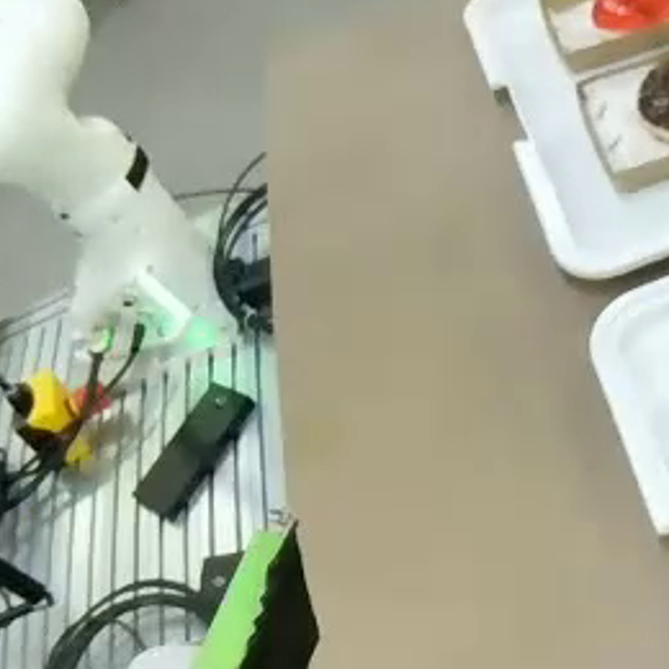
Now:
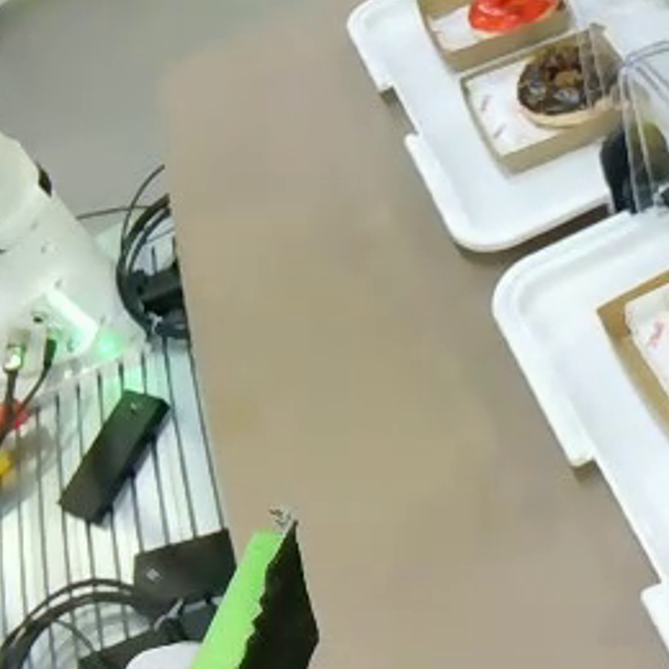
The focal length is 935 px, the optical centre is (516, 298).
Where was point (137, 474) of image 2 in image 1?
[216, 473]
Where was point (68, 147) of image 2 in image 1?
[192, 110]
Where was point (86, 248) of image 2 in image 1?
[181, 232]
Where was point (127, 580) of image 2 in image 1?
[194, 584]
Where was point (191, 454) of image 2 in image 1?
[271, 457]
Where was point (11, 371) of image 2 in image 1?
[96, 354]
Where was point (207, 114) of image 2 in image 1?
[313, 100]
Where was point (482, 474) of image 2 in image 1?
[562, 530]
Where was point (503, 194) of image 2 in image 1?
[614, 214]
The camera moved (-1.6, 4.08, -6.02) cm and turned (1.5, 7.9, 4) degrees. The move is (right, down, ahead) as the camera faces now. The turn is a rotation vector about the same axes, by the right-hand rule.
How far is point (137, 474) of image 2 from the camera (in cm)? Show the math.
Same point in image 1: (216, 473)
Lens distortion: too large to triangulate
Depth by eye ≈ 89.4 cm
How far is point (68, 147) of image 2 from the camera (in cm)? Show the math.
Same point in image 1: (192, 110)
Lens distortion: too large to triangulate
Depth by eye ≈ 270.9 cm
